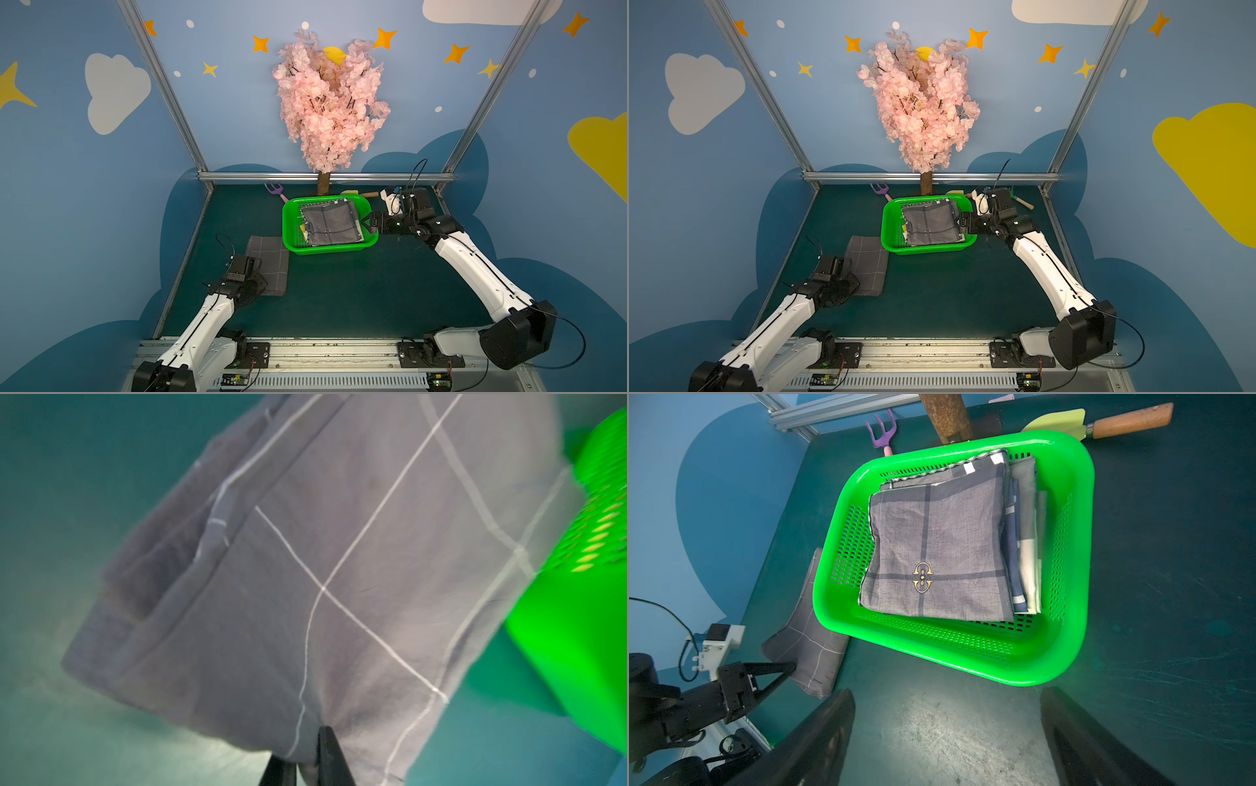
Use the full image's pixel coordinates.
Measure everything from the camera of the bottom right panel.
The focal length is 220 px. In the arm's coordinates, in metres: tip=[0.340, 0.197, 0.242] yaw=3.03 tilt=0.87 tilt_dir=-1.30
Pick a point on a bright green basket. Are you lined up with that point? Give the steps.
Bright green basket: pixel (968, 662)
Where the gripper would land if lowered straight down: (997, 684)
Error right in the picture ≈ -0.027 m
Error up in the picture ≈ 0.018 m
Picture right, in the arm's axes = (cos(yaw), sin(yaw)) = (cos(3.03), sin(3.03)) = (-0.994, 0.111)
Picture up, in the arm's axes = (-sin(yaw), cos(yaw)) = (-0.111, -0.994)
Move = error right × picture right + error up × picture up = -0.027 × (-0.994, 0.111) + 0.018 × (-0.111, -0.994) = (0.025, -0.021) m
Goal = tip + move = (0.340, 0.197) + (0.025, -0.021) = (0.365, 0.176) m
Distance to move = √(0.025² + (-0.021)²) = 0.033 m
Lined up (within 0.02 m)? 0.033 ≥ 0.02, so no
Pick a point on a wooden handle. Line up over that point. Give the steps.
Wooden handle: pixel (1121, 419)
Where the gripper would land if lowered straight down: (997, 684)
Error right in the picture ≈ 0.175 m
Error up in the picture ≈ 0.308 m
Picture right, in the arm's axes = (cos(yaw), sin(yaw)) = (cos(3.03), sin(3.03)) = (-0.994, 0.111)
Picture up, in the arm's axes = (-sin(yaw), cos(yaw)) = (-0.111, -0.994)
Move = error right × picture right + error up × picture up = 0.175 × (-0.994, 0.111) + 0.308 × (-0.111, -0.994) = (-0.208, -0.287) m
Goal = tip + move = (0.340, 0.197) + (-0.208, -0.287) = (0.132, -0.090) m
Distance to move = √((-0.208)² + (-0.287)²) = 0.354 m
Already lined up (within 0.02 m)? 0.354 ≥ 0.02, so no
